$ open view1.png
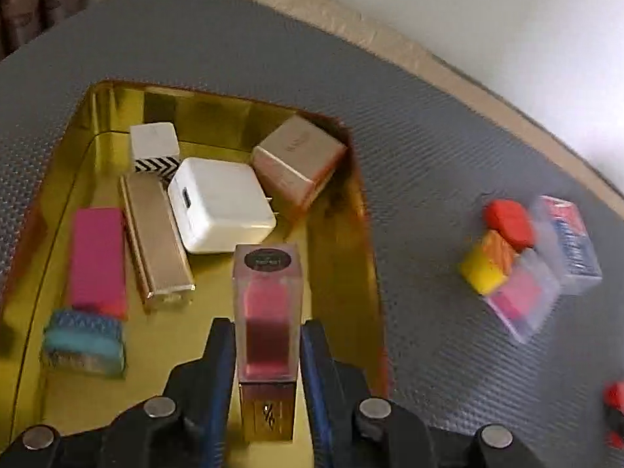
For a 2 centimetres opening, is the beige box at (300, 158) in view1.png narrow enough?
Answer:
no
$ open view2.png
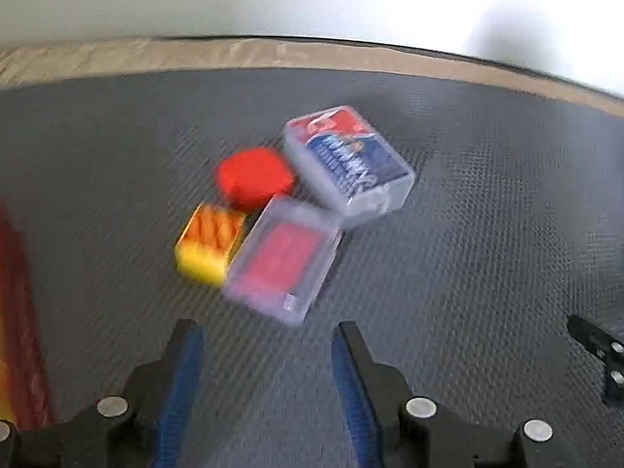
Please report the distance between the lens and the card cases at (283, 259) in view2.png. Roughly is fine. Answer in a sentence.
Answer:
The card cases at (283, 259) in view2.png appears at a camera distance of 25 centimetres.
